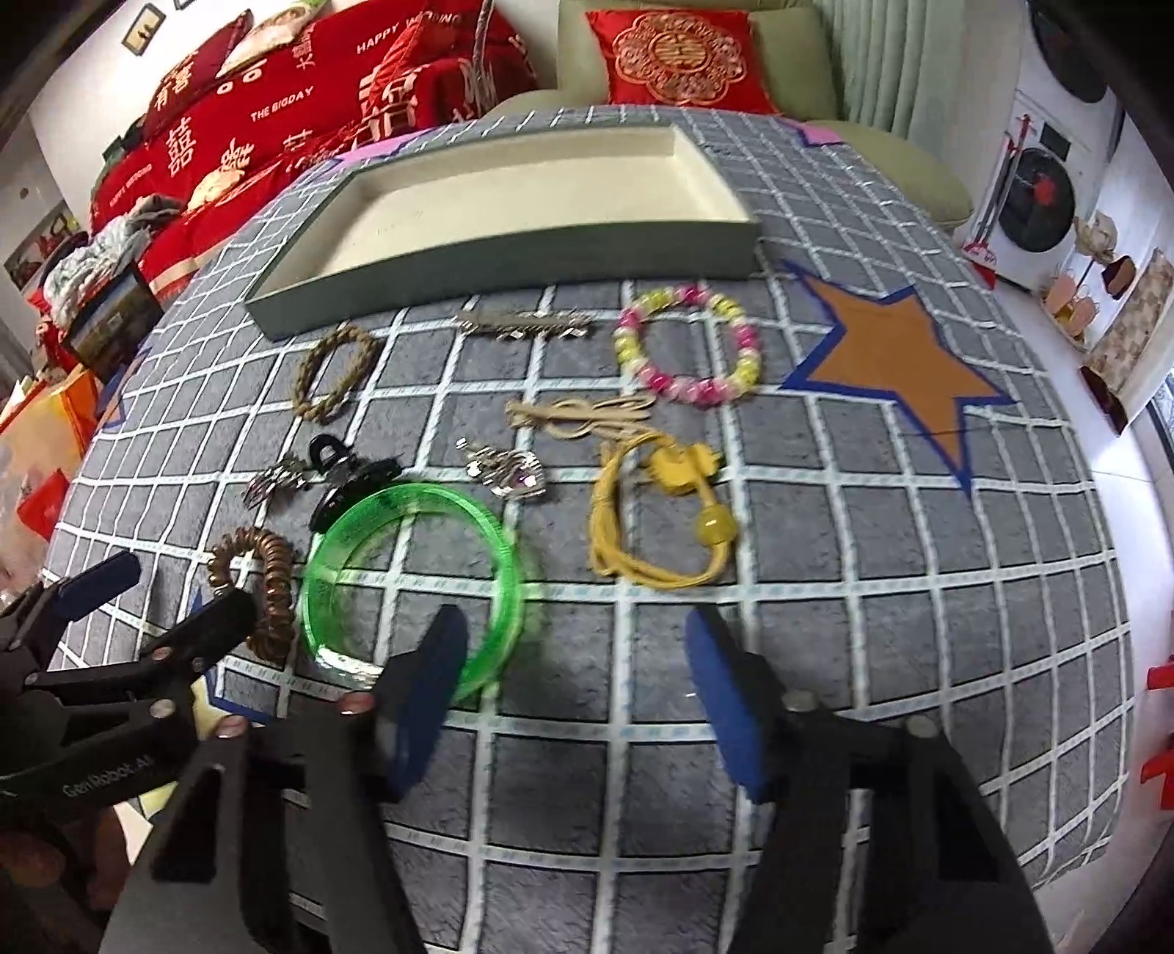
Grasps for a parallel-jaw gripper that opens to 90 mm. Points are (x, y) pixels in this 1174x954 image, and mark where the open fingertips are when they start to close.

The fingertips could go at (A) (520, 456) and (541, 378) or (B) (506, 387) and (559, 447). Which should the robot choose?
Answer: A

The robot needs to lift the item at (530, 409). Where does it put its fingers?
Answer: [[536, 443], [539, 390]]

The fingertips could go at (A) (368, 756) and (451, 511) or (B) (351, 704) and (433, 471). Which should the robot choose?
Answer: B

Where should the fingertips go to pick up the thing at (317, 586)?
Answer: [[362, 707], [448, 475]]

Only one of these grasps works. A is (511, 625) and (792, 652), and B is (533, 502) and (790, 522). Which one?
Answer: B

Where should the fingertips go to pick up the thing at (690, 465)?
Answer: [[561, 492], [765, 534]]

